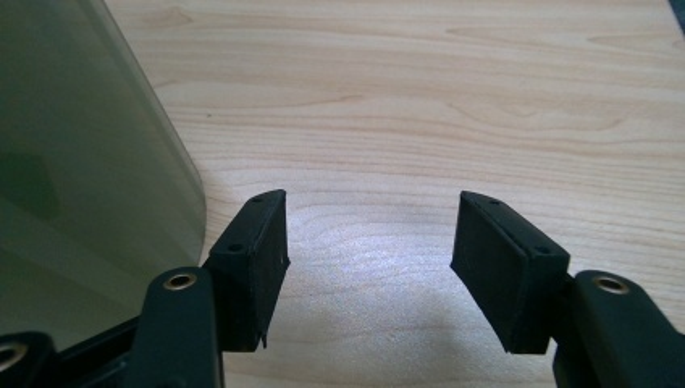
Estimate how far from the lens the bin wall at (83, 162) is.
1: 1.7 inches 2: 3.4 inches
2
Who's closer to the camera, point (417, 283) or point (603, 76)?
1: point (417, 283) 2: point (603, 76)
1
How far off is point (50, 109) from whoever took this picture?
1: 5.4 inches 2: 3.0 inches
2
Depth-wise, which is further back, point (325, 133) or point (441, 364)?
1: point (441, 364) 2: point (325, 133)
2
